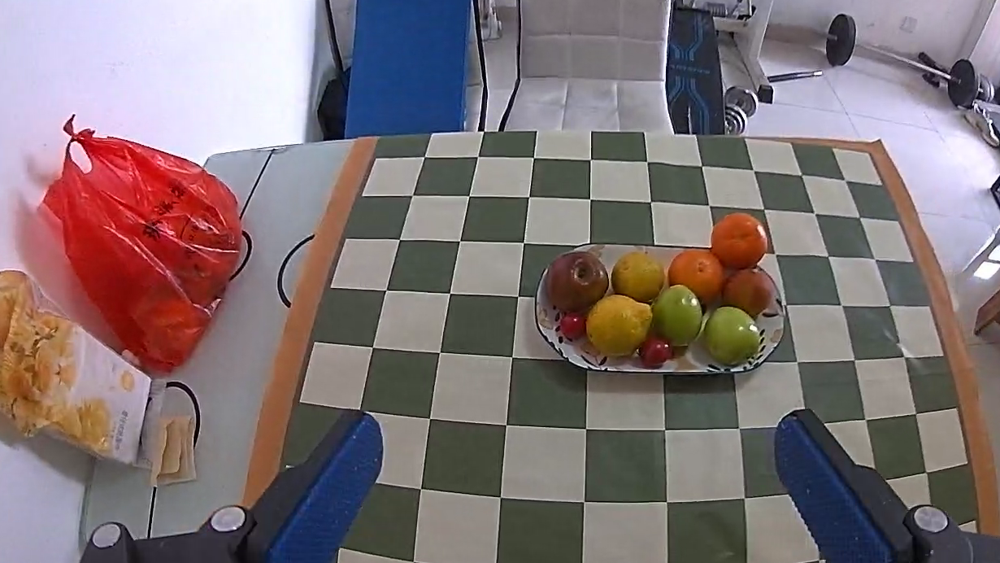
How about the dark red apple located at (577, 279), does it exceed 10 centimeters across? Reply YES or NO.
NO.
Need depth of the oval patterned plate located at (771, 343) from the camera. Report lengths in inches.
19.6
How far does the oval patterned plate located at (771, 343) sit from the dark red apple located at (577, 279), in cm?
21.7
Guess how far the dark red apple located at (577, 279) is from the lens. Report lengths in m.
0.493
